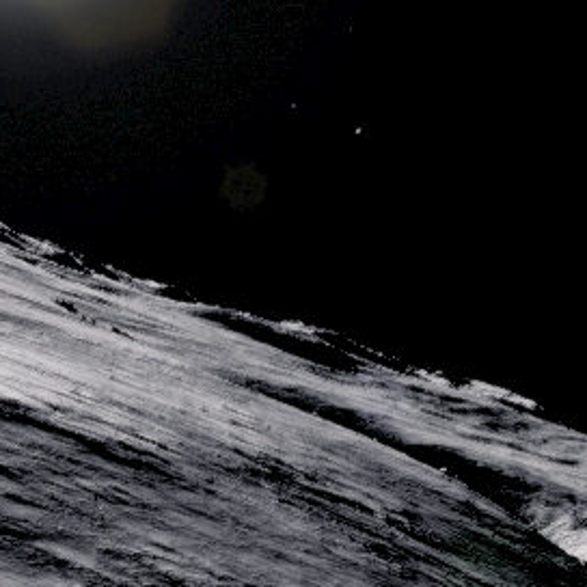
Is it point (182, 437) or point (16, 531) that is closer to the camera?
point (16, 531)

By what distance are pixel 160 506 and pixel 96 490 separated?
1461 millimetres

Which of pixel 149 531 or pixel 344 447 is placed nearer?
pixel 149 531

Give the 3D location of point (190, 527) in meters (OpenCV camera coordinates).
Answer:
(-1.97, 4.56, 13.55)

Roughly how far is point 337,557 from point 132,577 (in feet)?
23.4

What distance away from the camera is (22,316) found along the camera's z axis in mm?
38249

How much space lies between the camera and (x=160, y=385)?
3037cm

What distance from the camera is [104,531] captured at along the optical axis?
37.5 ft

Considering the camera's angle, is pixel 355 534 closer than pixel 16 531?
No

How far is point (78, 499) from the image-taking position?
12.3 metres

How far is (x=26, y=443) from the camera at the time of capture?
46.3 ft

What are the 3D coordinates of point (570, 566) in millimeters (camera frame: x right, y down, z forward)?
(12664, 12463, 31572)

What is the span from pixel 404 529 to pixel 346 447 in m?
11.1

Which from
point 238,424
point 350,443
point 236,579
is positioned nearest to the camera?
point 236,579

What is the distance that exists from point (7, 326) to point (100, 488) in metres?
19.9

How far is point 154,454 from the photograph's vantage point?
1759 cm

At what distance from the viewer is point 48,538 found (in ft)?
33.7

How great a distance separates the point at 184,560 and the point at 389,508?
1431cm

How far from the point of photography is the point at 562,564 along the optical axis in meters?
30.9

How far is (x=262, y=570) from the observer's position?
13.0 m

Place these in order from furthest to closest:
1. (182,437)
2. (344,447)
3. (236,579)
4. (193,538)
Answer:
(344,447)
(182,437)
(193,538)
(236,579)

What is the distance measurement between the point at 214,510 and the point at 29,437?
4.27m

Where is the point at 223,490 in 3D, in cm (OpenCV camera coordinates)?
(-171, 491, 1724)
